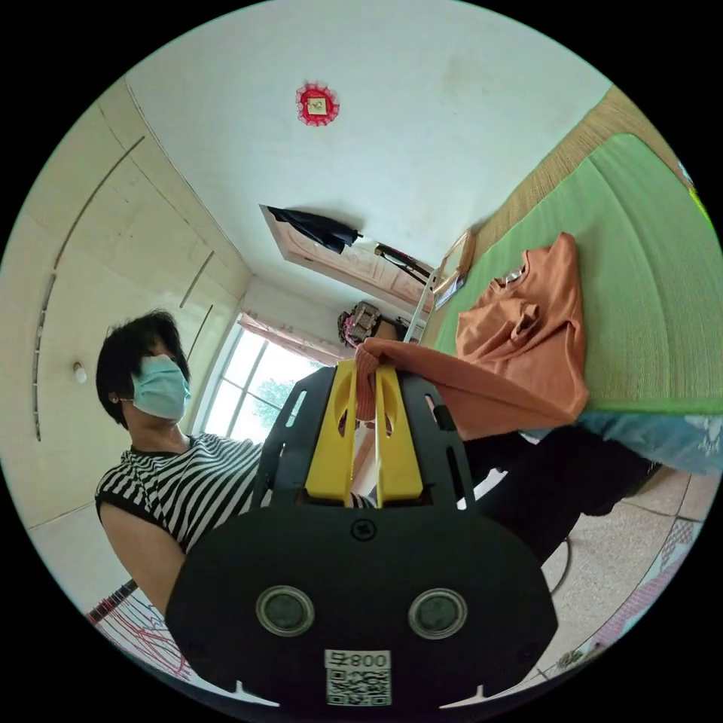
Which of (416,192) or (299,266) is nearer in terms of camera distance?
(416,192)

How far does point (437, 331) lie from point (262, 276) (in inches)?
135.78

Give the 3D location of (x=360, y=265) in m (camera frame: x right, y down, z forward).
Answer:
(-0.041, -1.138, 2.209)

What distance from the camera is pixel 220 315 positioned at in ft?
10.126

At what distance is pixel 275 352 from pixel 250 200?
2.662 m

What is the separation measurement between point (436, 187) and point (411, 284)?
1.296 metres

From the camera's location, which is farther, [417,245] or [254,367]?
[254,367]

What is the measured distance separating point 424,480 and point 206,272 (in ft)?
11.363

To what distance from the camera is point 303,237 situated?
2.021 m

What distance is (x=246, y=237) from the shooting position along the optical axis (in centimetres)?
217.7

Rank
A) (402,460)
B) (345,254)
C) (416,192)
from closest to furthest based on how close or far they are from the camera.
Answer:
1. (402,460)
2. (416,192)
3. (345,254)

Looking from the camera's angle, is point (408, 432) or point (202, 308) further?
point (202, 308)

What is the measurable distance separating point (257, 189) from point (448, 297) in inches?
70.03

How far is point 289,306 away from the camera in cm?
353.0

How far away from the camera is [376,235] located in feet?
4.978

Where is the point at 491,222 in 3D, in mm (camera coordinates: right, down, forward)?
(701, -794, 873)

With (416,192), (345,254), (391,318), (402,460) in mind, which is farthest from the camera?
(391,318)

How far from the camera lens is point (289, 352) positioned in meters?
3.707

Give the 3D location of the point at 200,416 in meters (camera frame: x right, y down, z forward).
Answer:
(-3.279, 0.994, 3.424)

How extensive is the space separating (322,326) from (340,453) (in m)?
3.643

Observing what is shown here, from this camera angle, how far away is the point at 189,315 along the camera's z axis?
7.832ft

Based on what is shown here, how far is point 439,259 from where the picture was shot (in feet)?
4.883

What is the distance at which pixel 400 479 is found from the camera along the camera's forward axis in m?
0.063
